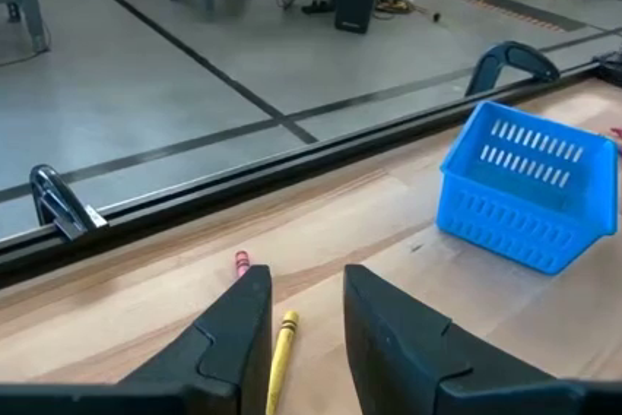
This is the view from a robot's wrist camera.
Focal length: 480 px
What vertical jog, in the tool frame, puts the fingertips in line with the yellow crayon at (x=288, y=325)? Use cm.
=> down 10.5 centimeters
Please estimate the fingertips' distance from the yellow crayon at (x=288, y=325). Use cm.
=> 17.6 centimeters
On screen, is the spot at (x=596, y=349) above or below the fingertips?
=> below
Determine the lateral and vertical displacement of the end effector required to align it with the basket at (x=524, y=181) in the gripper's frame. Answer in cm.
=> right 22.7 centimeters, down 7.2 centimeters
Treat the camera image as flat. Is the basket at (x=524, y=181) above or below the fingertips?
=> above
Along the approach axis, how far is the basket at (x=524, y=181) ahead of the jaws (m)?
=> 0.322 meters
